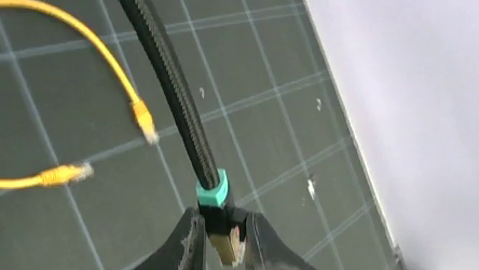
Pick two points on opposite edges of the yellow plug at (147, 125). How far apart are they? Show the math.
Actual size ≈ 4.6 cm
Endpoints: (135, 102), (156, 143)
Size in pixels = sqrt((156 - 135)^2 + (143 - 102)^2) = 46 px
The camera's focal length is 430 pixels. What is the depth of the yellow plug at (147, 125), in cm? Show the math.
Distance = focal length * actual size / size in pixels = 430 * 4.6 / 46 = 43.0 cm
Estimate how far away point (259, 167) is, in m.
0.525
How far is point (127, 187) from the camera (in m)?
0.409
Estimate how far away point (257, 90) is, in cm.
54.3
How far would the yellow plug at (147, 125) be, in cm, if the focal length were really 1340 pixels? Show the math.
Distance = focal length * actual size / size in pixels = 1340 * 4.6 / 46 = 134.0 cm
